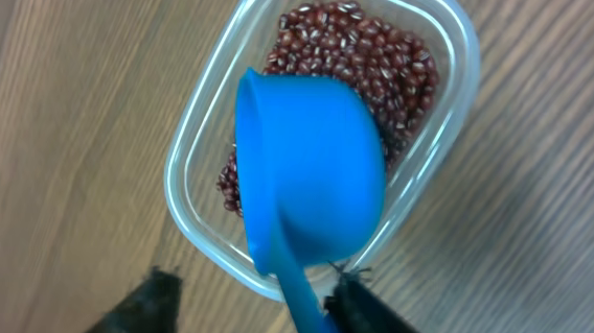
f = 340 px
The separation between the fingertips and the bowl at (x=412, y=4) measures 0.133 meters.
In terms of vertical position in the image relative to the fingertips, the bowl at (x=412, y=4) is further up.
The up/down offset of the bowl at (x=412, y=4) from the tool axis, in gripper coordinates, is 0.074 meters up.
